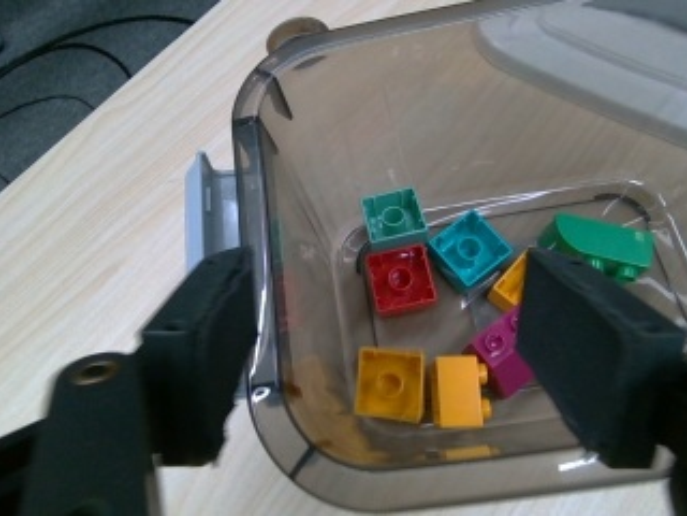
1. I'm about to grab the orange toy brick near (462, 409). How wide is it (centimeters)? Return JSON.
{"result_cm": 2.1}
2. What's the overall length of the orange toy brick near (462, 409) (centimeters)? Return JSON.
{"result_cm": 3.0}
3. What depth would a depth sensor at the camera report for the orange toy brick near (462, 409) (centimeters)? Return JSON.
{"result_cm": 20.9}
